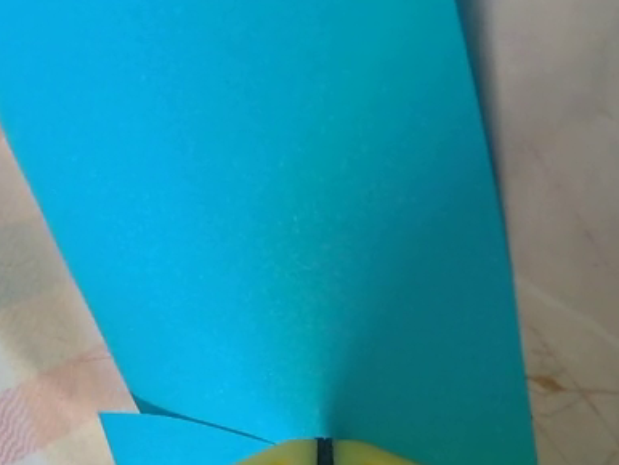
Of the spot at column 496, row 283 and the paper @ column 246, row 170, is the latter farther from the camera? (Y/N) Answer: Y
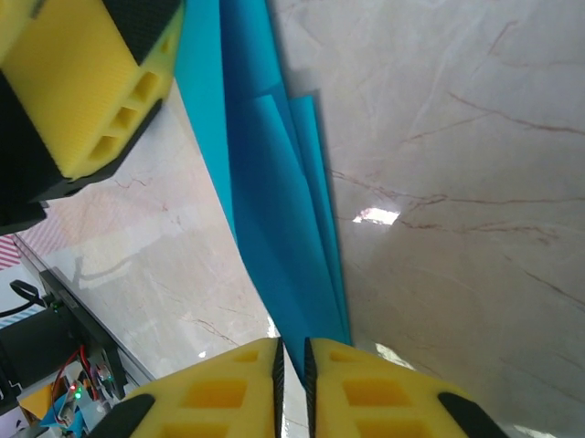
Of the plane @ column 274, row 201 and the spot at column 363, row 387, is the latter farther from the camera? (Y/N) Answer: N
